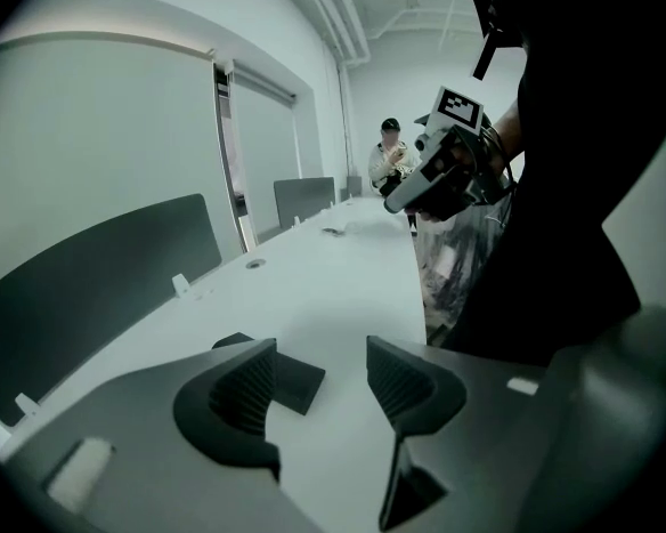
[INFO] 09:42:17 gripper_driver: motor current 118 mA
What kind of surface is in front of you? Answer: A long white table
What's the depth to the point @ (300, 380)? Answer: 18cm
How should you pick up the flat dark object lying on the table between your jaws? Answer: Line your jaws up with its narrower sides and close them gently.
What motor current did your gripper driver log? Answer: The gripper driver logged a motor current of 118 mA.
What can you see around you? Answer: A table, dark divider panels, window blinds, people, a hand-held device with a marker, a flat dark object
